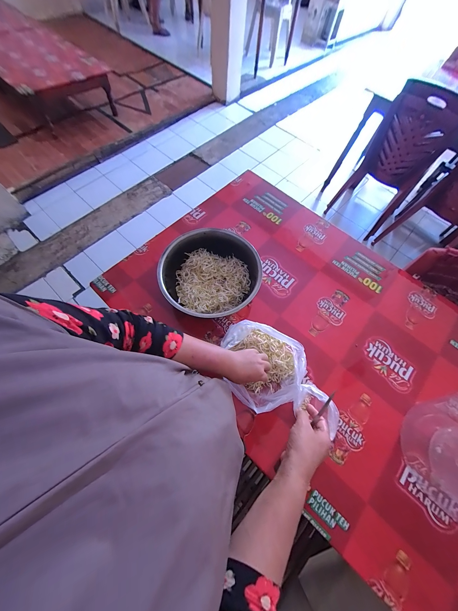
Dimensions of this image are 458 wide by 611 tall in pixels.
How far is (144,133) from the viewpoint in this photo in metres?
2.113

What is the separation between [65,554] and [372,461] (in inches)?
26.06

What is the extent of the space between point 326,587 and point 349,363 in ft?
2.430

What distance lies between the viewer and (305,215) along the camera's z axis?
0.845 metres

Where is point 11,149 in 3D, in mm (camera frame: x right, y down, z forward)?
(-1884, -1349, 1839)

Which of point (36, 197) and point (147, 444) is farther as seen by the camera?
point (36, 197)

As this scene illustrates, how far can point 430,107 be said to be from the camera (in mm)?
1044

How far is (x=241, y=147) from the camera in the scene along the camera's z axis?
6.724 feet

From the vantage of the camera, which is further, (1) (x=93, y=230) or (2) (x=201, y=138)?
(2) (x=201, y=138)

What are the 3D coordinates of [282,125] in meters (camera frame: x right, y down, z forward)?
(0.567, -1.896, 2.230)

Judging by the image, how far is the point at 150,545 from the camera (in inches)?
6.18

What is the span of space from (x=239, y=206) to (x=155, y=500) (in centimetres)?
88.5

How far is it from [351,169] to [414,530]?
2.168 meters

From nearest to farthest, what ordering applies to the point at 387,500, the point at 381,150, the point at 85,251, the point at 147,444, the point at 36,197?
the point at 147,444 < the point at 387,500 < the point at 381,150 < the point at 85,251 < the point at 36,197

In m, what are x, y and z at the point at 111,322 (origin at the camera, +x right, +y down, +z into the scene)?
(-0.179, 0.025, 0.324)

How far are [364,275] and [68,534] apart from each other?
892 mm

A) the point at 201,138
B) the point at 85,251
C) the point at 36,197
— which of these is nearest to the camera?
the point at 85,251

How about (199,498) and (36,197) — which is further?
(36,197)

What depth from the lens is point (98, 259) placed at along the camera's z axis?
1657 millimetres

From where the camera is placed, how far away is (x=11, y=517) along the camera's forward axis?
115 mm

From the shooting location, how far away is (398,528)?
1.625 feet

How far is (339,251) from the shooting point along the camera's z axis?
785mm

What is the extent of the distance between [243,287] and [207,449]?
0.482 meters
